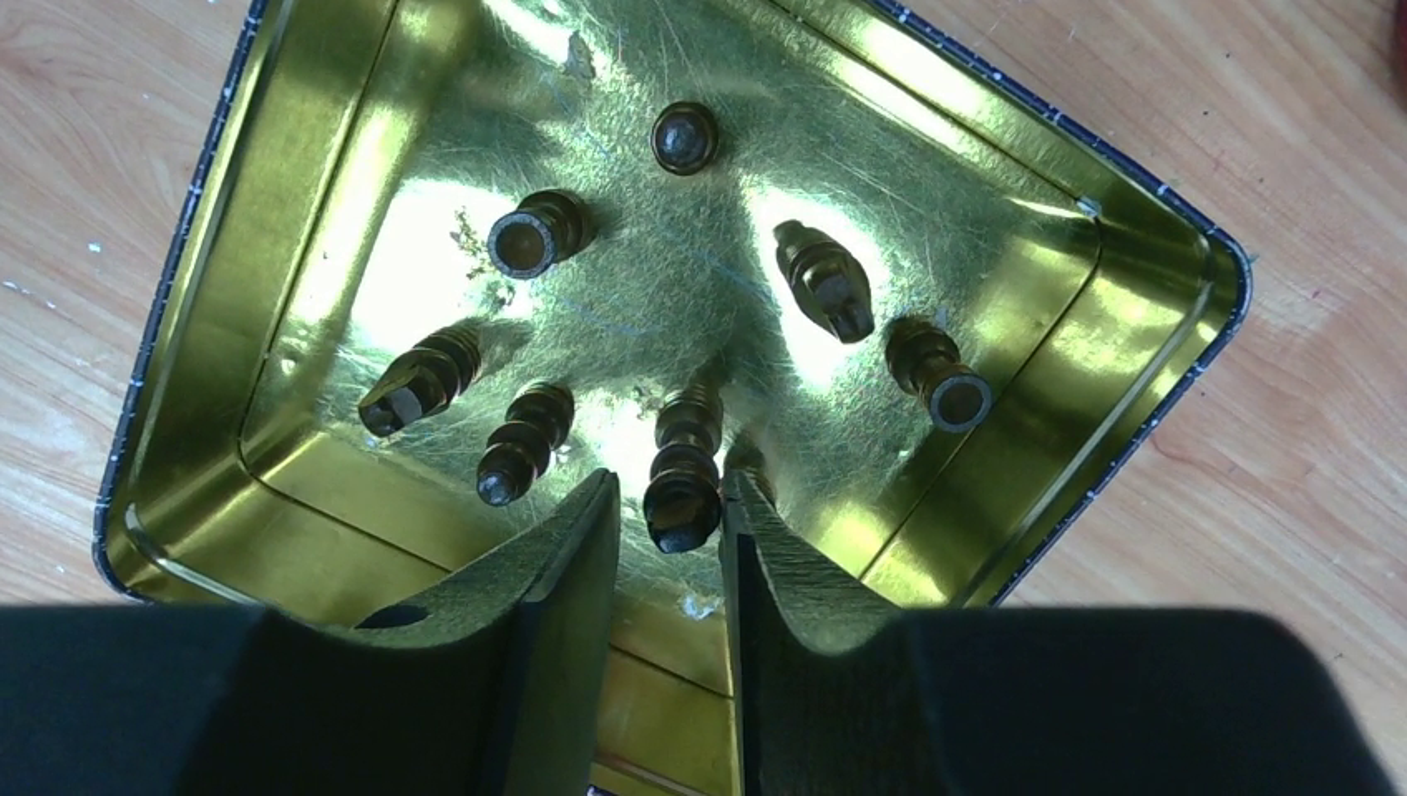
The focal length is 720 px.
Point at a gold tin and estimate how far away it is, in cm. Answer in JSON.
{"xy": [417, 108], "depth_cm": 16.2}
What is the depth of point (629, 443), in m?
0.191
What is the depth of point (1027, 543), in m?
0.149
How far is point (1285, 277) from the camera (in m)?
0.176
